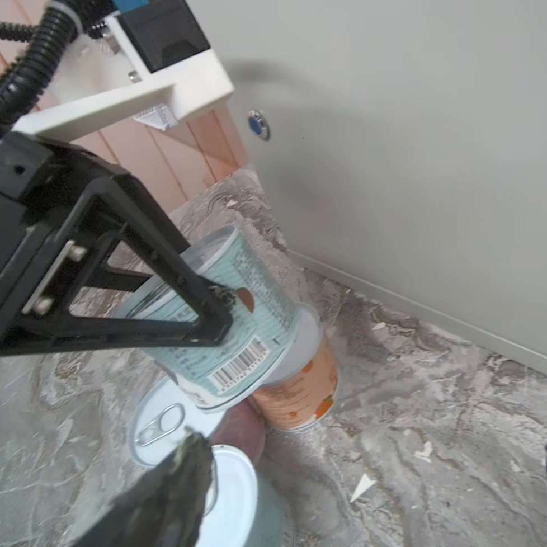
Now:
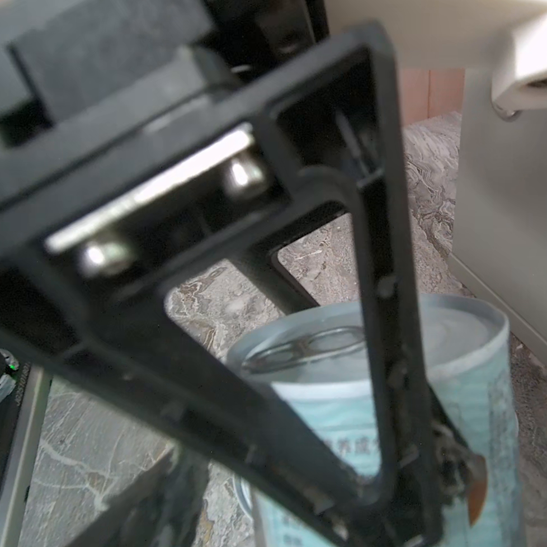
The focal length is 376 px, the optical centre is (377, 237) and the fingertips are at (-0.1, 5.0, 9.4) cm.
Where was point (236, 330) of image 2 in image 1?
[123, 382]
